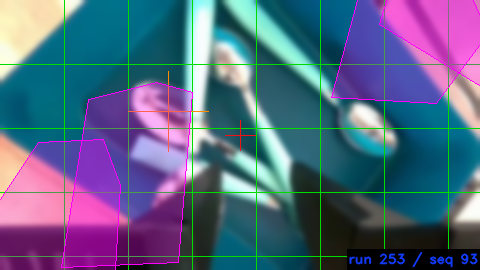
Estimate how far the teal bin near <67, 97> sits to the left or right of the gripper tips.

12.2 cm left

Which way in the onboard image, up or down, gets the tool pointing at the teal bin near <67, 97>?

up

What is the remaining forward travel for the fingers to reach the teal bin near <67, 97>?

~6.0 cm

